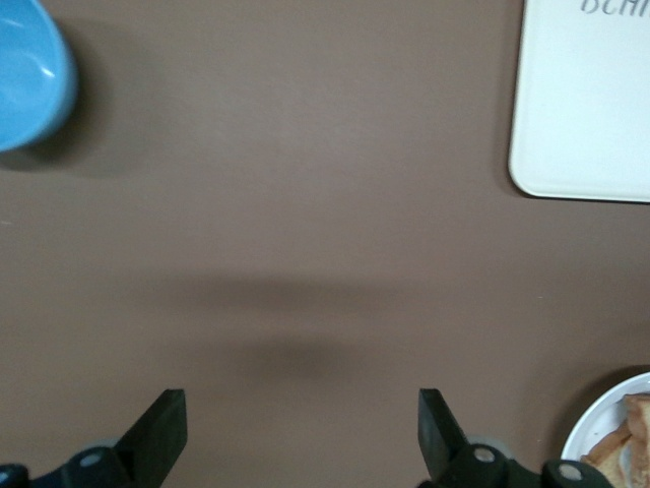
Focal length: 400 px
Suppose the white plate near column 601, row 419 gets nudged to the left in the picture; would it end up more centred? Return JSON. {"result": "yes"}
If the blue bowl near column 37, row 61 had to be moved to sit on the centre marker, should it go right or left? Return JSON. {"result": "right"}
